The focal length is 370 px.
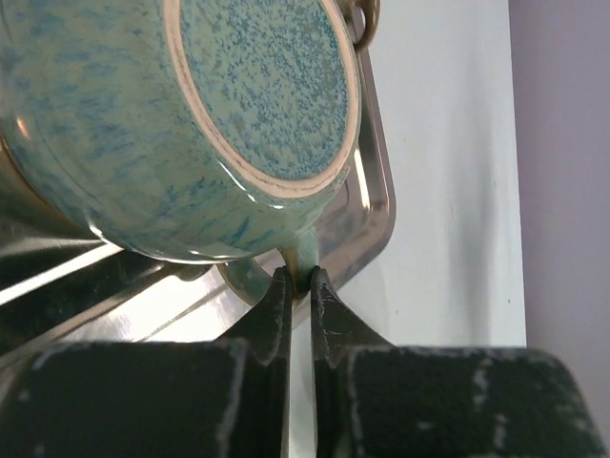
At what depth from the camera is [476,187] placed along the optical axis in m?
0.433

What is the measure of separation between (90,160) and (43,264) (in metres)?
0.072

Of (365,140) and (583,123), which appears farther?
(583,123)

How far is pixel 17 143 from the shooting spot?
0.281ft

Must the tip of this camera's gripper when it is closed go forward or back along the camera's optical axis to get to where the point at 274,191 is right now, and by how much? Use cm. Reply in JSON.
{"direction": "back", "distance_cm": 5.4}

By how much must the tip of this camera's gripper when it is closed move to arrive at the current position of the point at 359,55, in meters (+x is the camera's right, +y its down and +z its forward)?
(0.036, -0.136, 0.099)

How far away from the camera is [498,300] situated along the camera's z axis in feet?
1.739

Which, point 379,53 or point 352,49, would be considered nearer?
point 352,49

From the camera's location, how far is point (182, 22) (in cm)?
8.1

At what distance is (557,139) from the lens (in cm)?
56.2

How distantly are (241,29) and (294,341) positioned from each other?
7.5cm

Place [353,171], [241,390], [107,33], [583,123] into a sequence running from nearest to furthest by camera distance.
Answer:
[241,390] → [107,33] → [353,171] → [583,123]

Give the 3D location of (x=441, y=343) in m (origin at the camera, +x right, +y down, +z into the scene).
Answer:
(0.142, 0.119, 0.394)

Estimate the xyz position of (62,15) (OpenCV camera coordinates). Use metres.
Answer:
(-0.050, -0.044, 0.075)

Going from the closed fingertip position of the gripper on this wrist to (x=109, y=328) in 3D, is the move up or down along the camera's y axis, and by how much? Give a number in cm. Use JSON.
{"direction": "down", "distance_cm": 2.2}

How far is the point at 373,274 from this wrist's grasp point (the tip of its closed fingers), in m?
0.150

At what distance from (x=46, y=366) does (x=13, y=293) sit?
12.2cm

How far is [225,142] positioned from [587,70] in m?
0.617

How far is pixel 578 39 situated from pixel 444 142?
318 mm

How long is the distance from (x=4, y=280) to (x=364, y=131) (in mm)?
216

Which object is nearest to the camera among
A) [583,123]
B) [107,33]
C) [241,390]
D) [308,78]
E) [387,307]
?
[241,390]

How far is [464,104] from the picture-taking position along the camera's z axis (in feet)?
1.295

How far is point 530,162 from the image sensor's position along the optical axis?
1.961 feet

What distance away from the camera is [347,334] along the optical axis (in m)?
0.082

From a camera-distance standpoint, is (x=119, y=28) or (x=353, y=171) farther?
(x=353, y=171)

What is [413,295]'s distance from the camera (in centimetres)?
33.9

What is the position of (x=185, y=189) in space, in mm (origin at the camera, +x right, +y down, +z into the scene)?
(-29, -10, 88)
